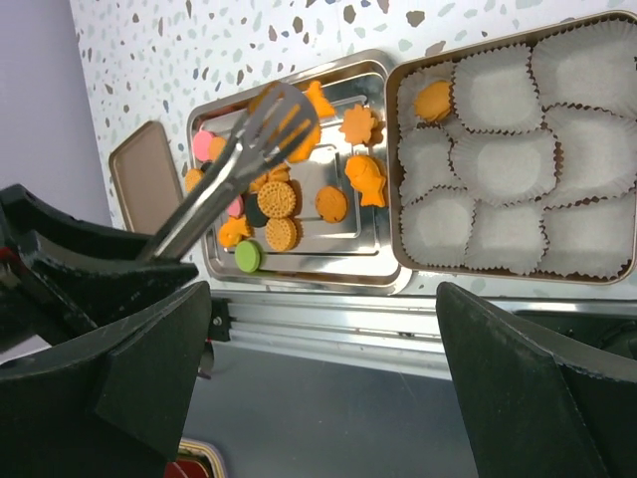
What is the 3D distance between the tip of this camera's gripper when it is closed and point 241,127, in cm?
17.1

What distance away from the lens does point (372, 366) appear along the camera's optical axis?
468 mm

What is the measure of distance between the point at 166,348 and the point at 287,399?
49.4 cm

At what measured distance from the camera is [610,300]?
1.053 ft

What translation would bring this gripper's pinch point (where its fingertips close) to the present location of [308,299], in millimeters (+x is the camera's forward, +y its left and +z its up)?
(366, 23, -53)

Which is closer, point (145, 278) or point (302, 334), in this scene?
point (145, 278)

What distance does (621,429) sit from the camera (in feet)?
0.187

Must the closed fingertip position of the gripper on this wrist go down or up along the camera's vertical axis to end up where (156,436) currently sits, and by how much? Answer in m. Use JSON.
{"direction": "down", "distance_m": 0.033}

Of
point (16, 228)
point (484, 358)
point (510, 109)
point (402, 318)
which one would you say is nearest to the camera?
point (484, 358)

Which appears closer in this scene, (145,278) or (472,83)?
(145,278)

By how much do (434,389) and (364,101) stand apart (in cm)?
32.2

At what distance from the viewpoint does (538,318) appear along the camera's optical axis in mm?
353

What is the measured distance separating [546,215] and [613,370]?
30.5 cm

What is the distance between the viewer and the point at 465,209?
14.64 inches

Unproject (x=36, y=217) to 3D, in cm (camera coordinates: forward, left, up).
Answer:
(24.2, 18.1, 1.7)

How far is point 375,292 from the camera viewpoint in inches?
17.61

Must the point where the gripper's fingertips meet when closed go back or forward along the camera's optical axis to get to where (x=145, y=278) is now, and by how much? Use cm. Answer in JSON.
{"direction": "forward", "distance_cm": 12.1}

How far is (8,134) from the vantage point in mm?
710

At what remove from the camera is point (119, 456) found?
8.6 cm

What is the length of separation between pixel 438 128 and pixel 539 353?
0.312 metres

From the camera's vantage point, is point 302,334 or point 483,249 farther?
point 302,334

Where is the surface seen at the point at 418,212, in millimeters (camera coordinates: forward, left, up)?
(389, -91, 32)

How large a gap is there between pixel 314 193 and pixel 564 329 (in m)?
0.298

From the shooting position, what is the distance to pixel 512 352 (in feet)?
0.290

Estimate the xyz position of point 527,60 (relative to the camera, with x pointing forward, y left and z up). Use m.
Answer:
(0.308, -0.159, 0.147)

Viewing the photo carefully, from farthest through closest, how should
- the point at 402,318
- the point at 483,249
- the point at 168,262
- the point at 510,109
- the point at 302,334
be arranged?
the point at 302,334 → the point at 402,318 → the point at 483,249 → the point at 510,109 → the point at 168,262

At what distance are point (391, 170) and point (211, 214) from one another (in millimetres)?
170
